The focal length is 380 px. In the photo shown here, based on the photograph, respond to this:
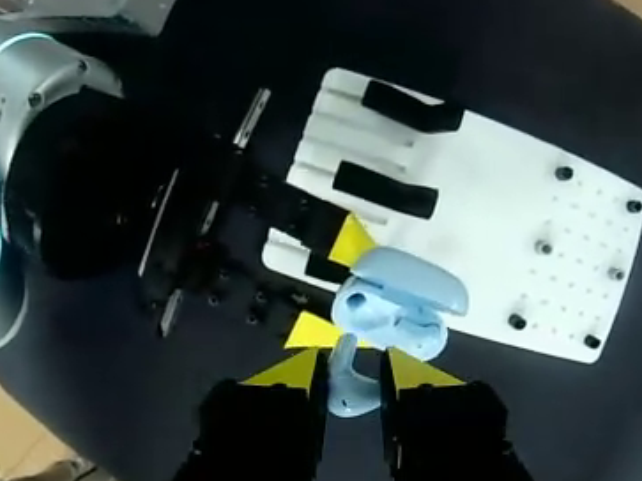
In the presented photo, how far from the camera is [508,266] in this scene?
10.06 inches

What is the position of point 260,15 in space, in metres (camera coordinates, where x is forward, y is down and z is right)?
(0.272, -0.187, -0.056)

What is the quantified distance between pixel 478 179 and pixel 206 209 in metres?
0.191

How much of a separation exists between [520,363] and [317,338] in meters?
0.200

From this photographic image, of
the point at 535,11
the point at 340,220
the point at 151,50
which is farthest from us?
the point at 151,50

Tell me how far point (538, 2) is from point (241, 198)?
30.1 centimetres

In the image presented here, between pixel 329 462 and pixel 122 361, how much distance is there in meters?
0.212

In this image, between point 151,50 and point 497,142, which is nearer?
point 497,142

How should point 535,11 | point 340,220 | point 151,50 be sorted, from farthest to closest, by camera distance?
1. point 151,50
2. point 535,11
3. point 340,220

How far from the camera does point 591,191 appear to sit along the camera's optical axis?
0.791ft

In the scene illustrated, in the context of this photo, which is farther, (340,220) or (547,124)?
(547,124)

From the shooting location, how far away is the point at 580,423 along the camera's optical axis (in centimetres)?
25.9

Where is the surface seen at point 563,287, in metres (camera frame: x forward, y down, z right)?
(0.250, 0.040, 0.189)

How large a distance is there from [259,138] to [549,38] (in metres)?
0.259

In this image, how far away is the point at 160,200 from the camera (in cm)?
16.1

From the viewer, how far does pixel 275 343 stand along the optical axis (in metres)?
0.289

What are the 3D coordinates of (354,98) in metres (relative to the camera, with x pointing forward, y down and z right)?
(0.262, -0.105, 0.023)

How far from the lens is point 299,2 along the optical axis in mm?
267

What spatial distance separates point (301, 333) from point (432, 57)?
226 millimetres

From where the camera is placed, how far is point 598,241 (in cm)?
24.3

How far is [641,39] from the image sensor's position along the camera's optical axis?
22.2cm

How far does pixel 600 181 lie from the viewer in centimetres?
23.9

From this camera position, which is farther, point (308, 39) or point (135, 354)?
point (135, 354)
